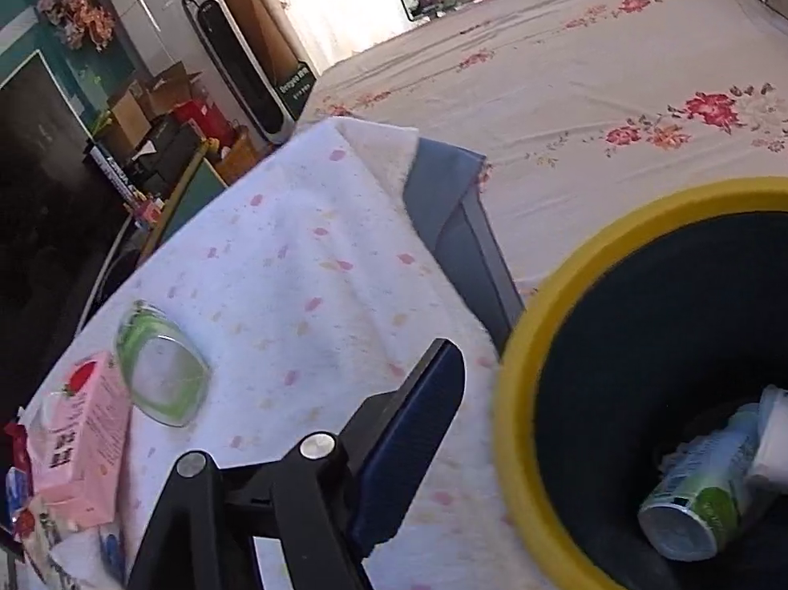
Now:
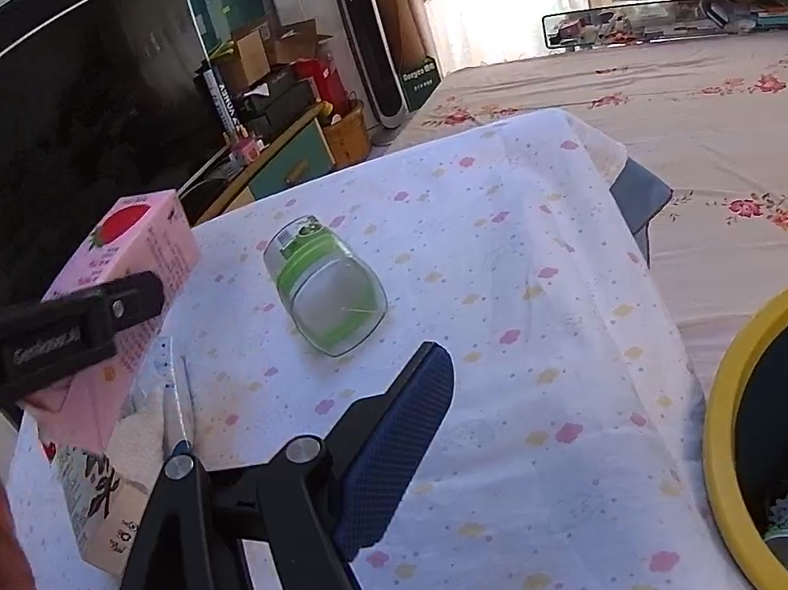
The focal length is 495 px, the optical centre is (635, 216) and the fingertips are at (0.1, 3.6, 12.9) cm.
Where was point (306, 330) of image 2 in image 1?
[158, 409]
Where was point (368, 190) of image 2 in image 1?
[187, 254]
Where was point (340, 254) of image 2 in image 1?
[154, 336]
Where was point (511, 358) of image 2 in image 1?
[292, 400]
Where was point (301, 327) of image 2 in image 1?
[148, 409]
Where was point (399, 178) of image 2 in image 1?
[207, 235]
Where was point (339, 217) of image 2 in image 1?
[172, 287]
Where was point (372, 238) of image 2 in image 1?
[196, 302]
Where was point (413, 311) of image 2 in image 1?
[228, 366]
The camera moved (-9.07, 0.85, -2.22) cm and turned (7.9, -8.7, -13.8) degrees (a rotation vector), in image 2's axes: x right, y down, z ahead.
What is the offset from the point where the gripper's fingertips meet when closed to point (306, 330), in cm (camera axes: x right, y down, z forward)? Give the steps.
In image 1: (158, 409)
Lens distortion: too large to triangulate
Estimated depth ≈ 19.4 cm
Right of the camera ≈ -15.8 cm
Down from the camera ≈ 5.5 cm
From the fingertips = (right, down, depth) - fingertips = (-15.8, 5.5, 19.4) - (0.1, 3.6, 12.9) = (-15.9, 1.9, 6.5) cm
Between the fingers? no
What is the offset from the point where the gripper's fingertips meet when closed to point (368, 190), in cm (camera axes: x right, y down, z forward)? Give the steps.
In image 1: (187, 254)
Lens distortion: too large to triangulate
Estimated depth ≈ 30.2 cm
Right of the camera ≈ -18.3 cm
Down from the camera ≈ -1.8 cm
From the fingertips = (right, down, depth) - fingertips = (-18.3, -1.8, 30.2) - (0.1, 3.6, 12.9) = (-18.4, -5.4, 17.3) cm
Between the fingers? no
